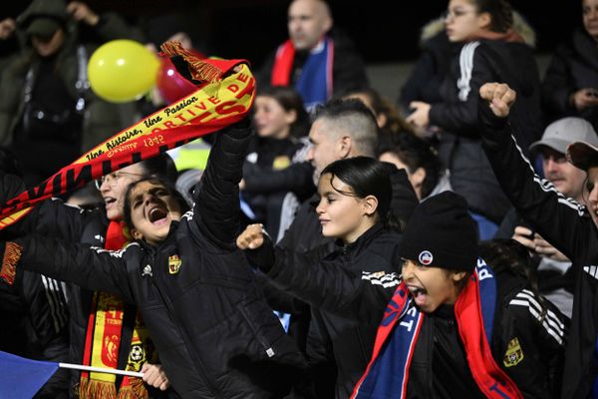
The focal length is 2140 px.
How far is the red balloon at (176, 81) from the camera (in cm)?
1222.7
